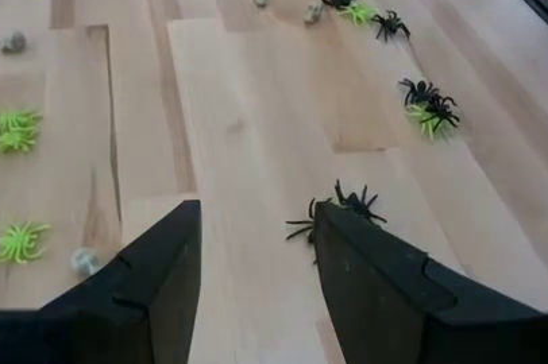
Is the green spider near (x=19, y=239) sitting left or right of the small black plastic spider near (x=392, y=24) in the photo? left
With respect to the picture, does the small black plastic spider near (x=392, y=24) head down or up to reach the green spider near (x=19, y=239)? down
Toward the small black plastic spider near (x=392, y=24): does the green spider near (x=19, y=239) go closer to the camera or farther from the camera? farther
